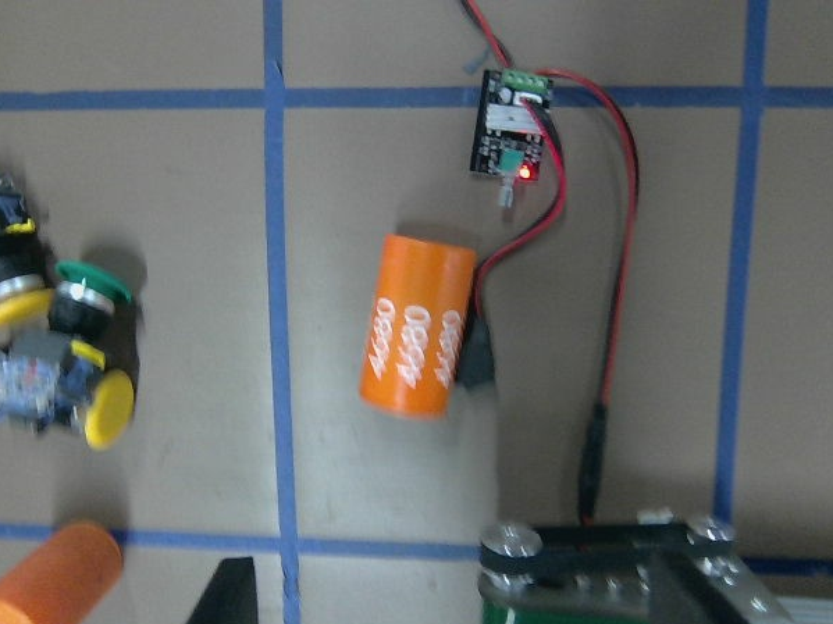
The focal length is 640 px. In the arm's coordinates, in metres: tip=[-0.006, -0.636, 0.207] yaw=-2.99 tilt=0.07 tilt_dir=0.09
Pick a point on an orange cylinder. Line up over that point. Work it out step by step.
Orange cylinder: pixel (423, 291)
Spot straight below the gripper: (448, 402)
Offset right in the picture ≈ -0.012 m
Offset up in the picture ≈ 0.062 m
Picture right, in the arm's axes = (cos(yaw), sin(yaw)) = (cos(-2.99), sin(-2.99)) = (-0.989, -0.151)
Picture up, in the arm's axes = (-sin(yaw), cos(yaw)) = (0.151, -0.989)
Move = offset right * picture right + offset up * picture up = -0.012 * (-0.989, -0.151) + 0.062 * (0.151, -0.989) = (0.021, -0.060) m
Goal = tip + move = (-0.006, -0.636) + (0.021, -0.060) = (0.015, -0.696) m
Length of the move = sqrt(0.021^2 + (-0.060)^2) = 0.064 m
Lined up before the move (within 0.02 m)? 0.064 >= 0.02, so no
